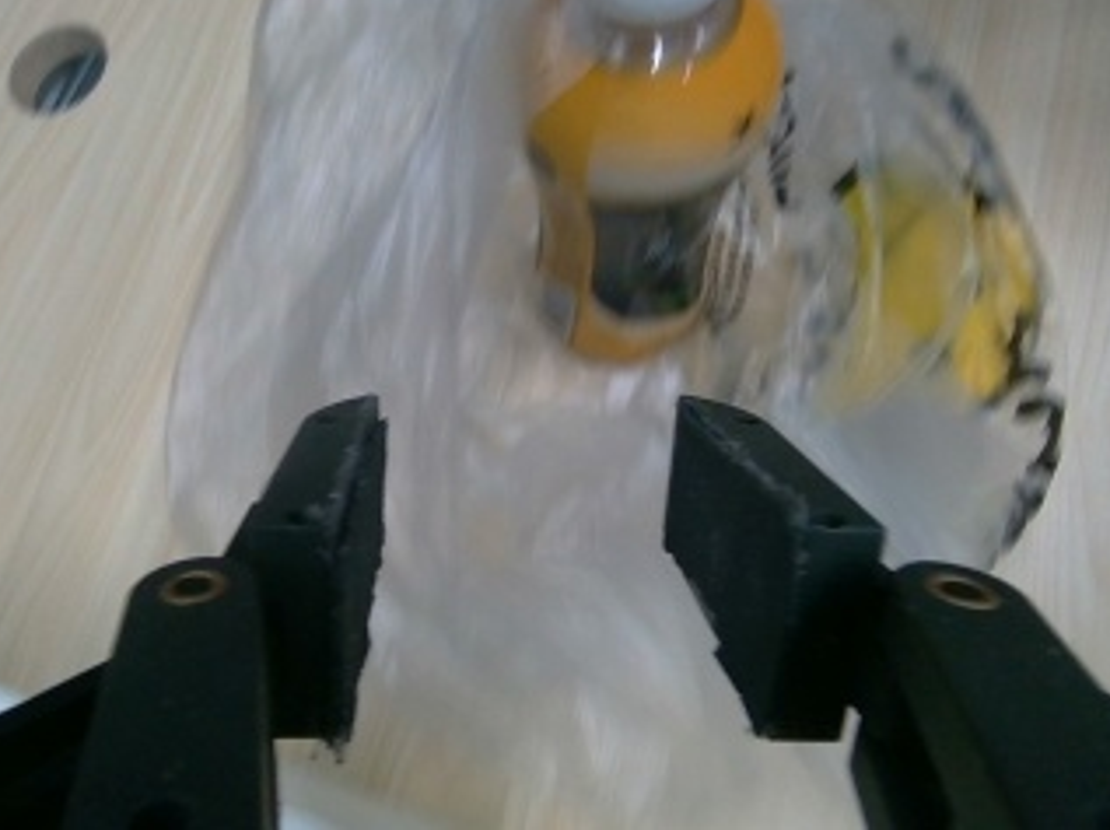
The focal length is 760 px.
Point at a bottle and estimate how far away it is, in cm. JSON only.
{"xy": [656, 103], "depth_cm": 15.2}
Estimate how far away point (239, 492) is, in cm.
28.1
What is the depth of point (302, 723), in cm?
7.7
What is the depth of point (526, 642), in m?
0.253
